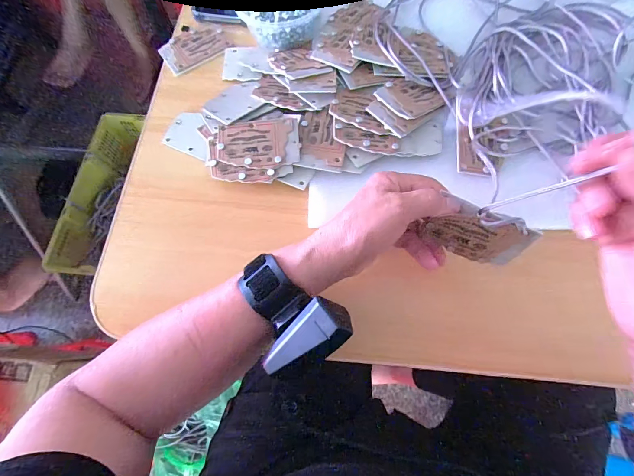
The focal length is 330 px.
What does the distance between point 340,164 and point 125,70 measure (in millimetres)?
1295

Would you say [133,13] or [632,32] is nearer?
[632,32]

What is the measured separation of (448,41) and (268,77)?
224 mm

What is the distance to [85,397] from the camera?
0.234 meters

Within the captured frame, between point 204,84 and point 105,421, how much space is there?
0.360 metres

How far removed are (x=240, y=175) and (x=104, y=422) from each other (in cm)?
23.0

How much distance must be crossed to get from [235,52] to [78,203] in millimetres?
731

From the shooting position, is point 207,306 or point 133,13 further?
point 133,13

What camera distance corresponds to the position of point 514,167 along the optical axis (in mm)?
343

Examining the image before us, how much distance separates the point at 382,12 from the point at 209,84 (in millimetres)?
236

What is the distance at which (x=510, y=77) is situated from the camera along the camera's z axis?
37.5 centimetres

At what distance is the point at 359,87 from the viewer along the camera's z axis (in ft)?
1.183

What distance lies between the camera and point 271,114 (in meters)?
0.365

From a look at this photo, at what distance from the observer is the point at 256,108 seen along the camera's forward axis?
36.7 cm

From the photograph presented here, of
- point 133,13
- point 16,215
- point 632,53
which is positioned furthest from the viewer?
point 133,13

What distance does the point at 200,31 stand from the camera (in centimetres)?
43.2

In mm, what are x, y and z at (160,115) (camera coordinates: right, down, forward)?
(-182, -142, 384)

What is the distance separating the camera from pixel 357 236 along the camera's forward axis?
245 millimetres

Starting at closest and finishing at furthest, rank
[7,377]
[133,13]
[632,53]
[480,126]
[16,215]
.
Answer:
[480,126]
[632,53]
[7,377]
[16,215]
[133,13]

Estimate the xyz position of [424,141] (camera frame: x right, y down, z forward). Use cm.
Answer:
(11.4, -10.3, 35.0)

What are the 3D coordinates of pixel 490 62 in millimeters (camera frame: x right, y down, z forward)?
(200, -202, 380)

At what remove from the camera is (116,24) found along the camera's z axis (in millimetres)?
1149

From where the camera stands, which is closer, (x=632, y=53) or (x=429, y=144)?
(x=429, y=144)
